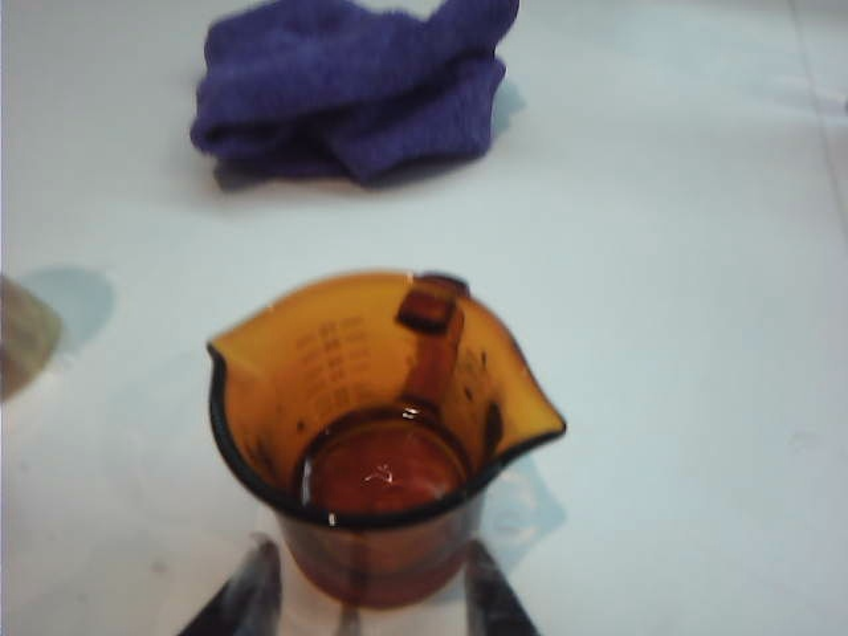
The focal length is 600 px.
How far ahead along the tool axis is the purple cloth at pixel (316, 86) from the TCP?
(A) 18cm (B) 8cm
(A)
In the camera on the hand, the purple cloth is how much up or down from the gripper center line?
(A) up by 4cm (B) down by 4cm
(A)
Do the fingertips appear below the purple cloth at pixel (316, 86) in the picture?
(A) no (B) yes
(B)
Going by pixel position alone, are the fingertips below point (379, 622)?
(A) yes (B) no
(B)
